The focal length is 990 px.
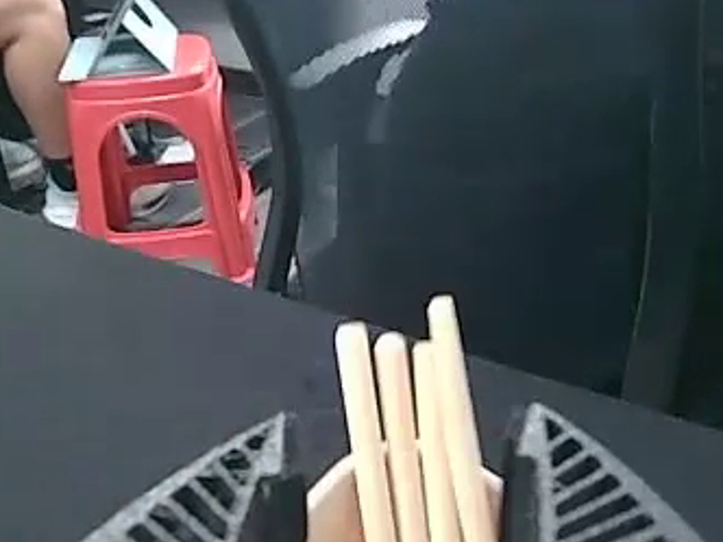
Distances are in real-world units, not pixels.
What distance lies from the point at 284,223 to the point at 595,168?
0.303 m

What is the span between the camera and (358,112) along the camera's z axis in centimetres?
71.1

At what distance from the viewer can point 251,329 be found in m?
0.459

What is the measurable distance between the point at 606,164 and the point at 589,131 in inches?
1.02

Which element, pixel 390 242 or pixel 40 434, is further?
pixel 390 242

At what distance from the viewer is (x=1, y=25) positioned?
5.157 feet

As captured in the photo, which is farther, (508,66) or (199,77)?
(199,77)

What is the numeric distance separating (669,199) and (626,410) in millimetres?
271

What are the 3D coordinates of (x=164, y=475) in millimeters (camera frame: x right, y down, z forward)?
(-76, 79, 384)

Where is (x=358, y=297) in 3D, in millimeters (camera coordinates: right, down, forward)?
(-3, 21, 803)

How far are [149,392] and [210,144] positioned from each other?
3.924 feet

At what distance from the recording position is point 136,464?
15.49 inches

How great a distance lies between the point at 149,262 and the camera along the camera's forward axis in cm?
51.5

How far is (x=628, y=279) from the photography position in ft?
2.240

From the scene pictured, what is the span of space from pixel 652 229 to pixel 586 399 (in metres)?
0.272

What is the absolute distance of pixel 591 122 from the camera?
62.4 cm

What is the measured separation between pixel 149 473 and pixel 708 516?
0.210 m

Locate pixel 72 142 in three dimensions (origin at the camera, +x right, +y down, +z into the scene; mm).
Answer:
(-468, -209, 1611)

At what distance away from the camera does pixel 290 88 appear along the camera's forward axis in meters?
0.745

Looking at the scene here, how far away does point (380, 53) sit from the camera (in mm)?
672

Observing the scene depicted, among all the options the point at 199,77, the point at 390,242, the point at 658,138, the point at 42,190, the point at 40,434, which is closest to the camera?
the point at 40,434

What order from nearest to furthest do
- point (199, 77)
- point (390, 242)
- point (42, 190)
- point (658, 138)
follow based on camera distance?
point (658, 138), point (390, 242), point (199, 77), point (42, 190)

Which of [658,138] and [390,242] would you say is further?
[390,242]
